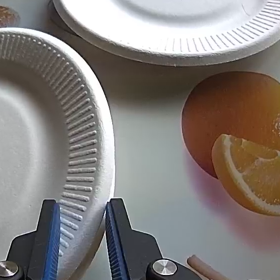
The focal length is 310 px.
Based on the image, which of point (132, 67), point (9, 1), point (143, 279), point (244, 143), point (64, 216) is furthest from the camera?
point (9, 1)

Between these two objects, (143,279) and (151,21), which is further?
(151,21)

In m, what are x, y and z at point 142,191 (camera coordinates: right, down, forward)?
(0.001, 0.024, 0.145)

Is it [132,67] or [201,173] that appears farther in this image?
[132,67]

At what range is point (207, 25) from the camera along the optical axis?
0.576ft

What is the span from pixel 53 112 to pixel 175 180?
6.9 cm

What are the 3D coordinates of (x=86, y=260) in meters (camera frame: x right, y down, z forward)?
(-0.021, 0.050, 0.119)

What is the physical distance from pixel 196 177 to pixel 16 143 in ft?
0.304

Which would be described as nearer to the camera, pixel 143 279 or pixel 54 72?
pixel 143 279

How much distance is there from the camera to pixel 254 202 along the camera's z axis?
0.445ft

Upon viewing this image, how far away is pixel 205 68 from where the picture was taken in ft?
0.551

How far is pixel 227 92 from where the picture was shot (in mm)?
161

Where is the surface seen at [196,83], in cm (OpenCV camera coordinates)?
(3.1, -3.0, 16.5)

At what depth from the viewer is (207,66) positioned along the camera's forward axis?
0.169 m

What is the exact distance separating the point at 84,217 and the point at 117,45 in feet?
0.306

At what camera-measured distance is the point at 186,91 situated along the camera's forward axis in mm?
164

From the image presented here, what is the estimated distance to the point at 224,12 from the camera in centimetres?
18.1

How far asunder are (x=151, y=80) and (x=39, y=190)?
0.273 ft

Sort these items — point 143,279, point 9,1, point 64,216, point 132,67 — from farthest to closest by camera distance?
1. point 9,1
2. point 132,67
3. point 64,216
4. point 143,279

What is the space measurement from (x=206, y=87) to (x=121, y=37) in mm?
55

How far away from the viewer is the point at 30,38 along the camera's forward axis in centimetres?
16.0

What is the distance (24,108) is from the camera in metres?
0.160

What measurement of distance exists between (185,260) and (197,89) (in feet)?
0.285
